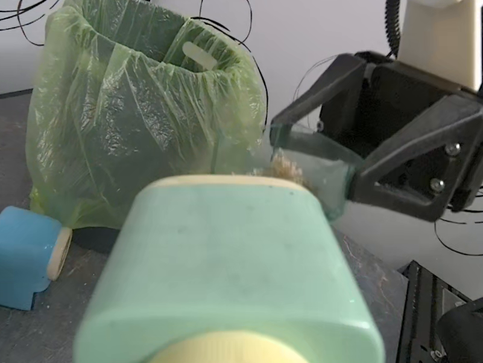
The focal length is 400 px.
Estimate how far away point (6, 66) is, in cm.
69.5
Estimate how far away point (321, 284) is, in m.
0.077
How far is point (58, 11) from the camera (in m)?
0.375
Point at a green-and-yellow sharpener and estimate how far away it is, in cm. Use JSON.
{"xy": [228, 344], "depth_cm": 6.7}
